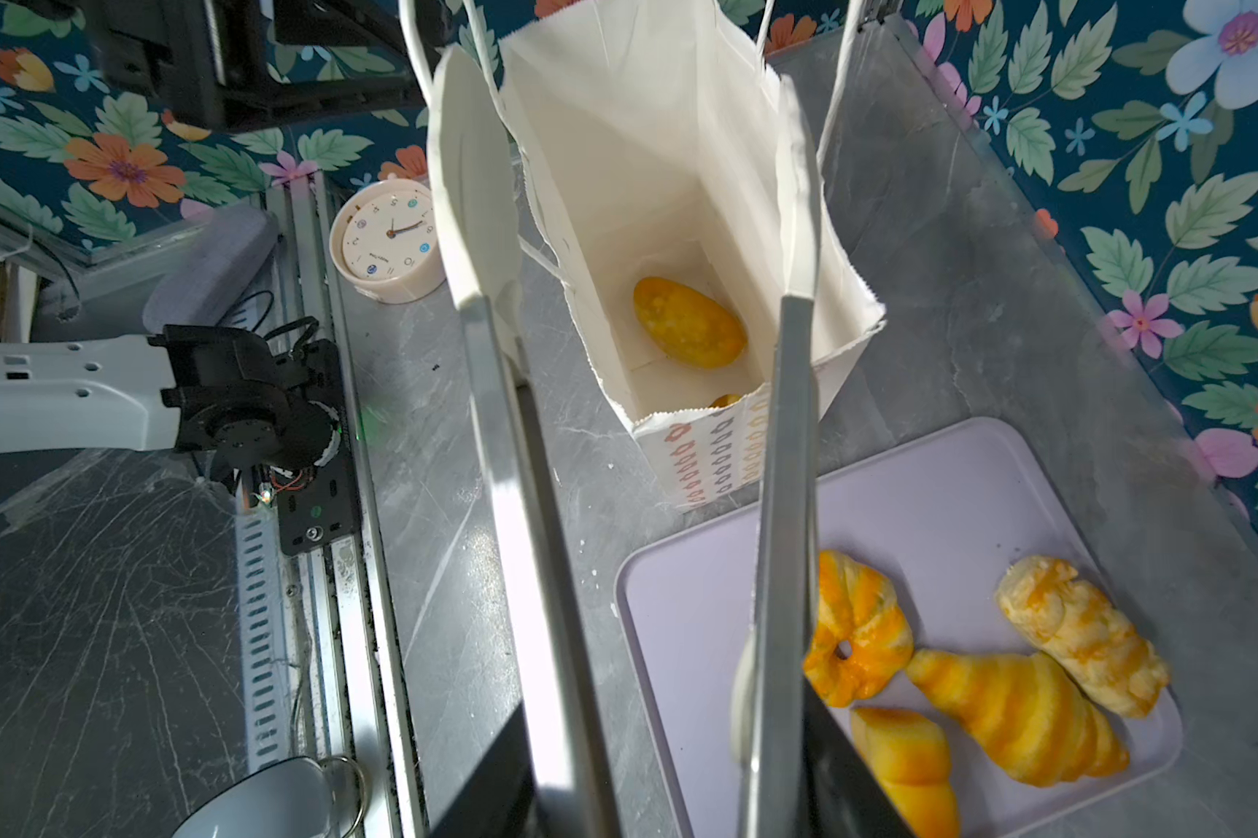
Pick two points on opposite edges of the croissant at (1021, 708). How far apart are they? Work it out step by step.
Physical span ~ 7.9 cm
Edges: (984, 749), (1061, 667)
Span in the image = sqrt((1061 - 984)**2 + (749 - 667)**2) = 112 px
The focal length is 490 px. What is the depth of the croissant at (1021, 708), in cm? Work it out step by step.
Distance from the camera = focal length * physical span / span in the image = 490 * 7.9 / 112 = 34.6 cm
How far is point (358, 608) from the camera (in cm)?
44.6
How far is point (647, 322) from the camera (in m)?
0.46
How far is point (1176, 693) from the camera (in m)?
0.38
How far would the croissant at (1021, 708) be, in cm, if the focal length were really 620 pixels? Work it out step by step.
Distance from the camera = focal length * physical span / span in the image = 620 * 7.9 / 112 = 43.7 cm
